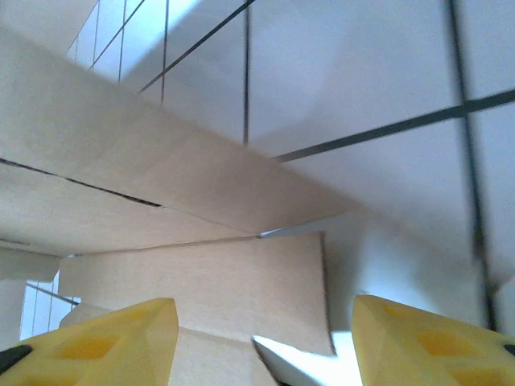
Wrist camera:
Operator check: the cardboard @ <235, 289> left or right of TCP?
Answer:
Left.
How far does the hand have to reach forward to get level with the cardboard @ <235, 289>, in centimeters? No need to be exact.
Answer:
Approx. 6 cm.
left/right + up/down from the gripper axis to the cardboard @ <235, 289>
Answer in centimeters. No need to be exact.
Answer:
Left: 1 cm and down: 4 cm.
